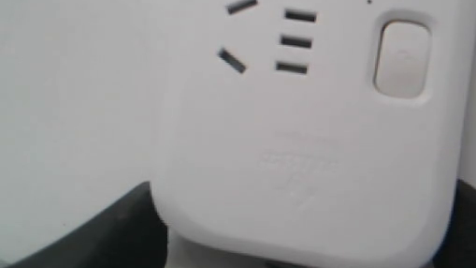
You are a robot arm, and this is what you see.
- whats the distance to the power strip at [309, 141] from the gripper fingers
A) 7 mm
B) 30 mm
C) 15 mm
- B) 30 mm
